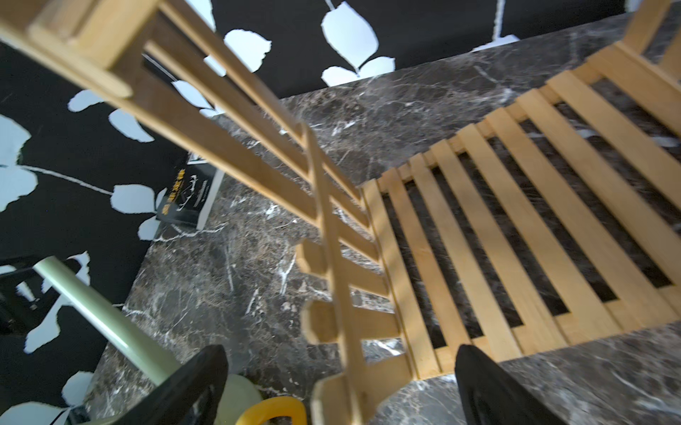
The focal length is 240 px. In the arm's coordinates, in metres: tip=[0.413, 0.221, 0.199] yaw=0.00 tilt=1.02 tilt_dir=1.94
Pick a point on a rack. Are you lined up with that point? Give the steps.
Rack: pixel (515, 221)
Going straight down, the gripper lands at: (427, 348)
Gap right in the picture ≈ 0.094 m
Gap up in the picture ≈ 0.099 m
Picture right, in the arm's axes = (cos(yaw), sin(yaw)) = (cos(0.00), sin(0.00)) = (1.000, 0.000)
Picture up, in the arm's axes = (-sin(yaw), cos(yaw)) = (0.000, 1.000)
Move = gap right * picture right + gap up * picture up = 0.094 * (1.000, 0.000) + 0.099 * (0.000, 1.000) = (0.094, 0.099) m
New position = tip + move = (0.413, 0.221) + (0.094, 0.099) = (0.507, 0.320) m
Distance to move = sqrt(0.094^2 + 0.099^2) = 0.137 m
Lined up (within 0.02 m)? 0.137 >= 0.02, so no
